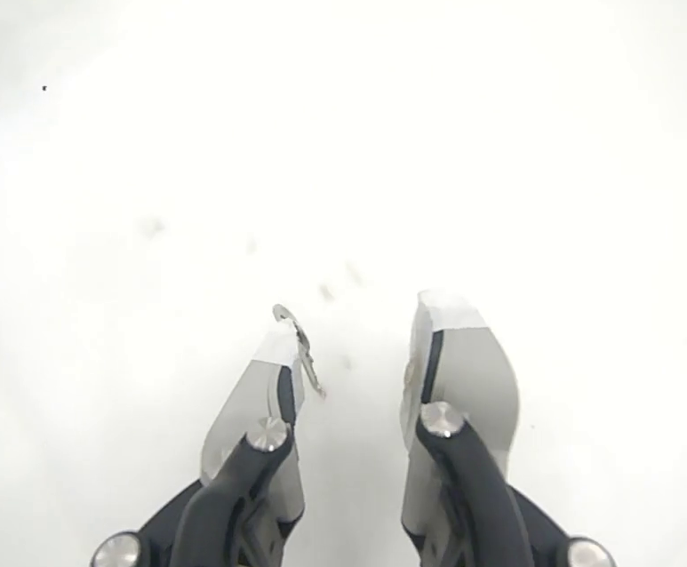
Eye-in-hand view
<question>What distance is the surface at 3,393 from the camera at?</question>
<answer>15.1 cm</answer>
<question>Camera distance of the surface at 639,251?</question>
<answer>17.0 cm</answer>
<question>camera to the surface at 186,75 distance pls</question>
<answer>20.0 cm</answer>
<question>Give the depth of the surface at 155,116 relative to the camera.</question>
<answer>19.2 cm</answer>
<question>depth from camera for the surface at 249,63</question>
<answer>20.2 cm</answer>
<question>What distance is the surface at 441,163 from the camera at?</question>
<answer>18.3 cm</answer>
<question>Let me know the depth of the surface at 333,379.</question>
<answer>15.1 cm</answer>
